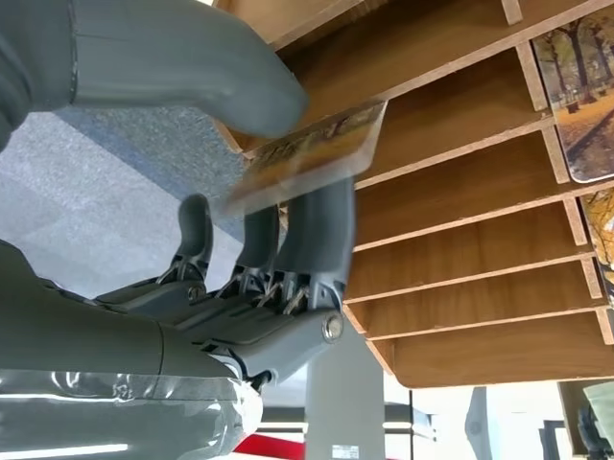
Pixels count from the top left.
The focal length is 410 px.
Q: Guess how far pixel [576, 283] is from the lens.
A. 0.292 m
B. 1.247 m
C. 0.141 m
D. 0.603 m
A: C
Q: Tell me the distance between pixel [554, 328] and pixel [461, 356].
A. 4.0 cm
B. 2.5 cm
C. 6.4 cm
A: A
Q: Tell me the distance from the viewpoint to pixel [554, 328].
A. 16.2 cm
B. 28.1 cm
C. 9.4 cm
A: A
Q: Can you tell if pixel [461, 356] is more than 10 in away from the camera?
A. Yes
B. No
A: B
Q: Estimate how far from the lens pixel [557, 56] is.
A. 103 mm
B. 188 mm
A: A
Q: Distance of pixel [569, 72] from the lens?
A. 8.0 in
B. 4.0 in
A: B
